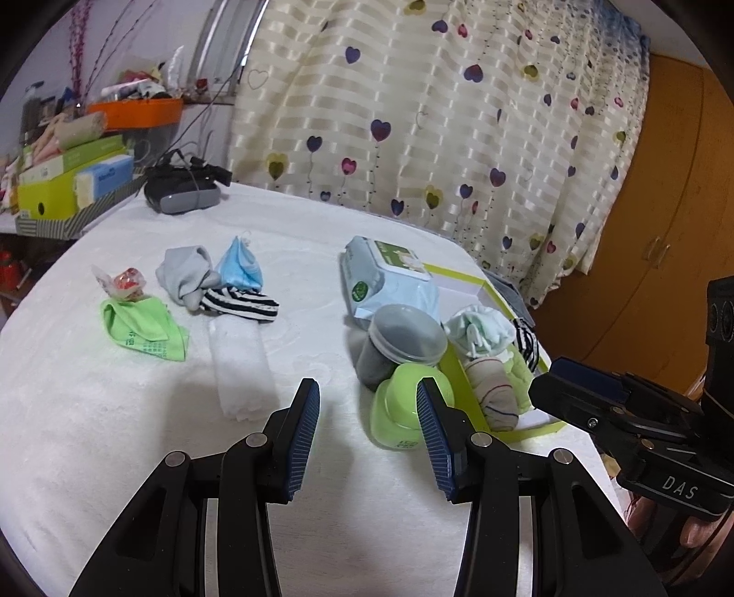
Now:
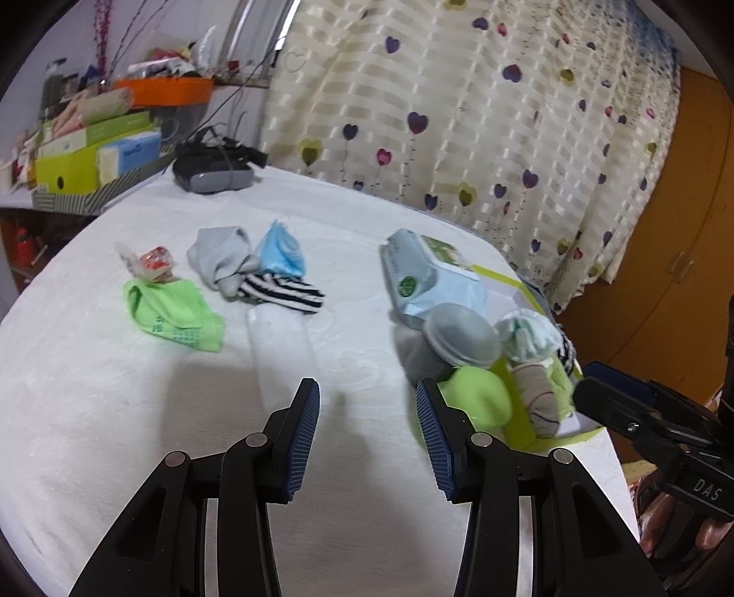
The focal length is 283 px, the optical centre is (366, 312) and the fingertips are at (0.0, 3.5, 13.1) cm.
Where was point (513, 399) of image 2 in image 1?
[460, 393]
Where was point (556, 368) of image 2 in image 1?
[516, 362]
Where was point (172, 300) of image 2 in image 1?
[142, 316]
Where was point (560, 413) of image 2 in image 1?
[522, 405]
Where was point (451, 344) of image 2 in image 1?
[393, 343]
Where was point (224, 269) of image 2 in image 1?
[187, 286]
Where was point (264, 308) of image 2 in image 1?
[223, 320]
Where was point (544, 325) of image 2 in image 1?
[497, 319]
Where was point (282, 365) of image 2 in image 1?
[239, 369]
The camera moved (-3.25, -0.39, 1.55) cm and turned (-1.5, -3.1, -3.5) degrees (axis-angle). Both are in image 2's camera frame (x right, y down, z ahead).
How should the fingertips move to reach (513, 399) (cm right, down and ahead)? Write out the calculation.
Same point in image 1: (460, 393)
Lens distortion: too large to triangulate
Depth ≈ 22.6 cm
Right of the camera ≈ 13.5 cm
Down from the camera ≈ 8.0 cm
From the fingertips = (right, down, depth) - fingertips = (13.5, 8.0, 22.6) - (0.0, 3.5, 13.1) = (13.5, 4.5, 9.5) cm
Is that point where the fingertips would close? no
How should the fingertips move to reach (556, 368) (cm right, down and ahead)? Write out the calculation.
Same point in image 1: (516, 362)
Lens distortion: too large to triangulate
Depth ≈ 26.7 cm
Right of the camera ≈ 21.7 cm
Down from the camera ≈ 6.5 cm
From the fingertips = (right, down, depth) - fingertips = (21.7, 6.5, 26.7) - (0.0, 3.5, 13.1) = (21.7, 3.0, 13.6) cm
Is that point where the fingertips would close? no
